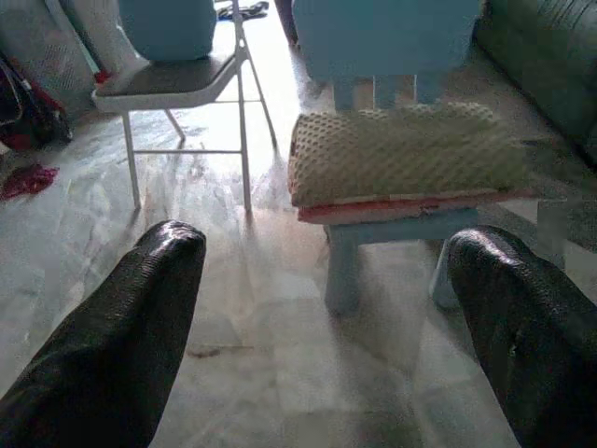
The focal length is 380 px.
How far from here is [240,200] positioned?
127.7 cm

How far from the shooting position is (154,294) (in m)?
0.07

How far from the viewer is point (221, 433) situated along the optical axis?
79.4 centimetres

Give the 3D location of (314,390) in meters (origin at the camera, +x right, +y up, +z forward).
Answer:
(0.026, -0.361, 0.828)

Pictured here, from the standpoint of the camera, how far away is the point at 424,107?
80.0cm

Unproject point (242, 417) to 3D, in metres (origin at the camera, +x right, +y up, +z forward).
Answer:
(-0.129, -0.411, 0.809)

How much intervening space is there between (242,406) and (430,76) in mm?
816

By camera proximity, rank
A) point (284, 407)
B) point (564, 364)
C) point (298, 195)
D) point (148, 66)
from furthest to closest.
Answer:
point (148, 66)
point (284, 407)
point (298, 195)
point (564, 364)

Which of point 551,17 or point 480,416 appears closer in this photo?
point 480,416

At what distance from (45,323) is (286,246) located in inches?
27.11

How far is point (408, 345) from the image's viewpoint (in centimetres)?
86.9

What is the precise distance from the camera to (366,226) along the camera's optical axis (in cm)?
72.8

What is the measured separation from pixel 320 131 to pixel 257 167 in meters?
0.65

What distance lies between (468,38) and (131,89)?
84.0cm

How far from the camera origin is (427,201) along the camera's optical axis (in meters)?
0.67

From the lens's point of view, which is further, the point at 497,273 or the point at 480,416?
the point at 480,416

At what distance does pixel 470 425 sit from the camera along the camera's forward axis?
29.83 inches

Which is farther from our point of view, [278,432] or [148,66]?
[148,66]

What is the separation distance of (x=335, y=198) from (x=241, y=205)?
646 mm

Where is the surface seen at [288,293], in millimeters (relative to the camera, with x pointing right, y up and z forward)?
(-36, -180, 997)

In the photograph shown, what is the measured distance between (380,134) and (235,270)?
22.36 inches

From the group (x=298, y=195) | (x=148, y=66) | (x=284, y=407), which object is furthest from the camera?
(x=148, y=66)

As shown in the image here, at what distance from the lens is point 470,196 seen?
66.4 cm
